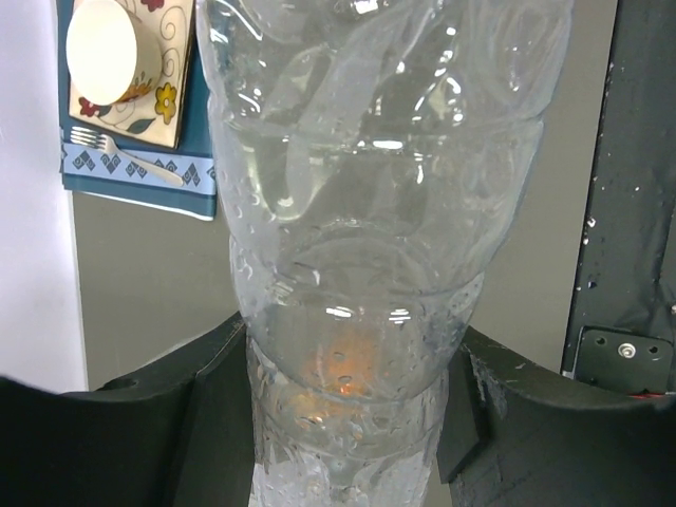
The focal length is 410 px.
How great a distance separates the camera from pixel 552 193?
1.236ft

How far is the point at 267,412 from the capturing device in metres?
0.10

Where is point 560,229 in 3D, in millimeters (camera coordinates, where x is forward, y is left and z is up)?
(379, -201, 23)

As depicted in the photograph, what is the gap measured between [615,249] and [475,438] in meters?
0.35

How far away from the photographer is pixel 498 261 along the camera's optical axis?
40.5 cm

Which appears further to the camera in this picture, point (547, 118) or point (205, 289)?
point (205, 289)

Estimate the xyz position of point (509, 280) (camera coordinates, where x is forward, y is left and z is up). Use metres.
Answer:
(0.405, -0.163, -0.026)

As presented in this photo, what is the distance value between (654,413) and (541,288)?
38.7 cm

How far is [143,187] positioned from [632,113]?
572 mm

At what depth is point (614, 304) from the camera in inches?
14.51

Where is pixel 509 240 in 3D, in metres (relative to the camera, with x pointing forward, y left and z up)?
(0.398, -0.161, 0.013)

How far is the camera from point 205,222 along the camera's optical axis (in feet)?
1.78

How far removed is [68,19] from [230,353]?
0.70 m

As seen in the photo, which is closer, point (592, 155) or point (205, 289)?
point (592, 155)

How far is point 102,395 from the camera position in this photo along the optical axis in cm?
6.4

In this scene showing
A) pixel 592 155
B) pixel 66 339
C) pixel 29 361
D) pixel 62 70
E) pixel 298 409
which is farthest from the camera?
pixel 66 339

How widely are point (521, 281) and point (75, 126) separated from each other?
2.081 ft

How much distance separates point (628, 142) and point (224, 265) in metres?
0.46

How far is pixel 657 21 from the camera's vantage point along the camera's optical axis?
325 millimetres

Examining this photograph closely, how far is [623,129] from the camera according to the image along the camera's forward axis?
34.6 centimetres

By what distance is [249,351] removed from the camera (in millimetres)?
107

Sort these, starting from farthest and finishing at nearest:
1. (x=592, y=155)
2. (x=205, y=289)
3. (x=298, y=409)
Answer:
(x=205, y=289), (x=592, y=155), (x=298, y=409)

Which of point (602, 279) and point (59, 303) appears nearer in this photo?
point (602, 279)
